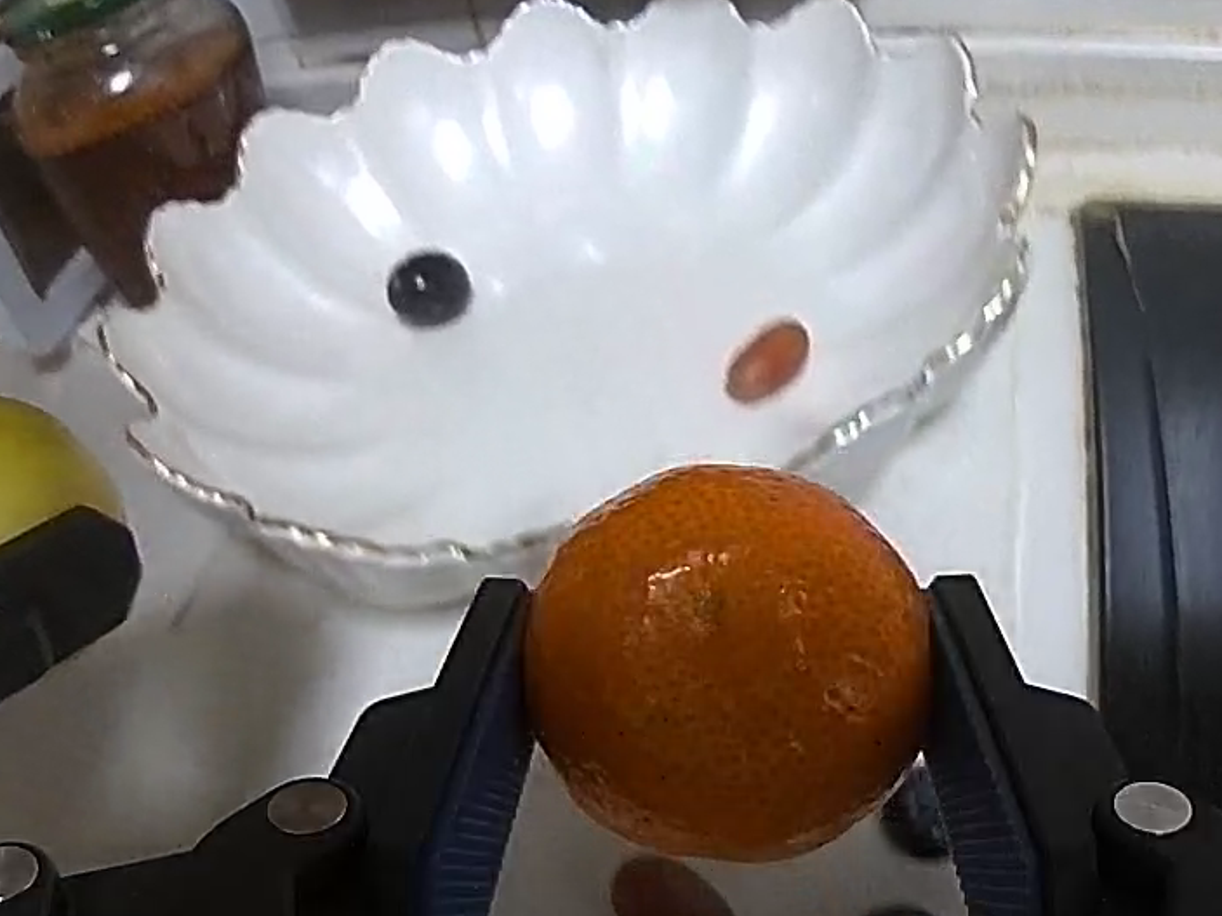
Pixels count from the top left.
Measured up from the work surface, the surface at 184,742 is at 0.0 centimeters.
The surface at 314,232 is 3.6 centimeters above the work surface.
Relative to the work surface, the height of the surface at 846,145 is 2.9 centimeters.
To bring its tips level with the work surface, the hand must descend 11.3 centimeters.
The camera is 22.1 centimeters above the work surface.
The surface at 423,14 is 6.3 centimeters above the work surface.
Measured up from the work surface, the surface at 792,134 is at 2.7 centimeters.
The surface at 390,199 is 3.1 centimeters above the work surface.
